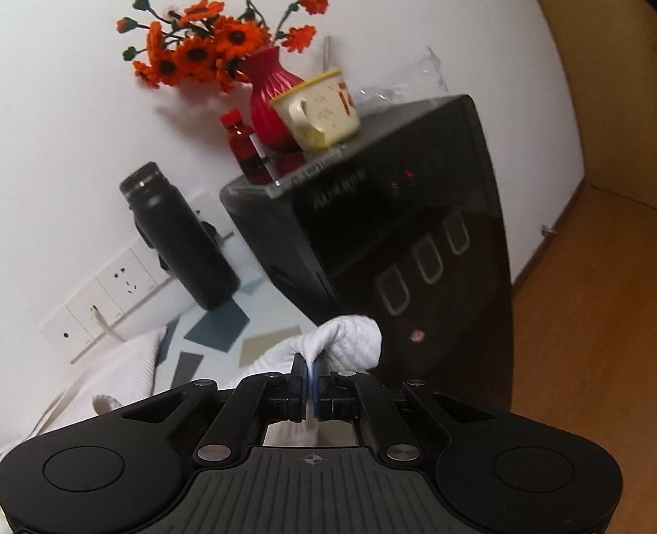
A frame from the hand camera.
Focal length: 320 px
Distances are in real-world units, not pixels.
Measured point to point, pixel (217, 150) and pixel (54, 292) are 40 cm apart.
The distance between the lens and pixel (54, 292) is 42 cm.
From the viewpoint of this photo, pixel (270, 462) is 5 cm away.
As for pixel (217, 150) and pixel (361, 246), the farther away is pixel (217, 150).
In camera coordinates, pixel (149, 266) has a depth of 50 cm.
